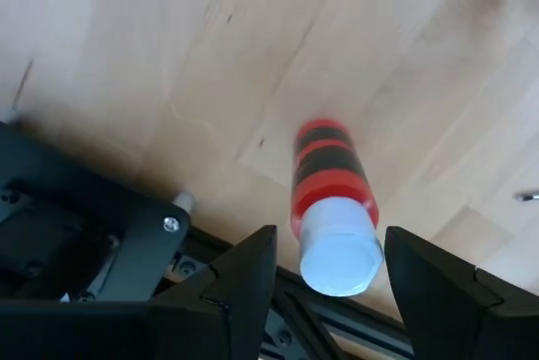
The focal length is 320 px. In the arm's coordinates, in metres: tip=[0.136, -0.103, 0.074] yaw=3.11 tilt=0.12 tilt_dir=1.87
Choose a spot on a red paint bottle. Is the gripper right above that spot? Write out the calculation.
Red paint bottle: at (329, 175)
Going straight down, the gripper lands at: (330, 239)
Gap right in the picture ~ 0.002 m
Gap up in the picture ~ 0.015 m
Picture right, in the arm's axes = (cos(yaw), sin(yaw)) = (cos(3.11), sin(3.11)) = (-1.000, 0.032)
Picture up, in the arm's axes = (-sin(yaw), cos(yaw)) = (-0.032, -1.000)
Move = gap right * picture right + gap up * picture up = 0.002 * (-1.000, 0.032) + 0.015 * (-0.032, -1.000) = (-0.002, -0.015) m
Target = tip + move = (0.136, -0.103) + (-0.002, -0.015) = (0.134, -0.118) m
Distance to move = sqrt((-0.002)**2 + (-0.015)**2) = 0.015 m
Lined up (within 0.02 m)? 0.015 < 0.02, so yes
